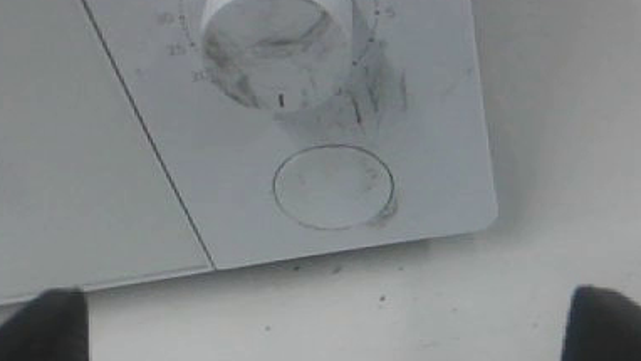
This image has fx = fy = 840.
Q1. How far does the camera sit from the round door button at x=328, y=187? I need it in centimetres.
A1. I'd estimate 24.6 centimetres.

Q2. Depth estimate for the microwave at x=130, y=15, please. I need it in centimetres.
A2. I'd estimate 20.8 centimetres.

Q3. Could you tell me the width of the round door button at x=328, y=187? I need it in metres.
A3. Close to 0.035 metres.

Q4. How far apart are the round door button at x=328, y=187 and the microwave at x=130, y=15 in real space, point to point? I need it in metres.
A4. Looks like 0.077 metres.

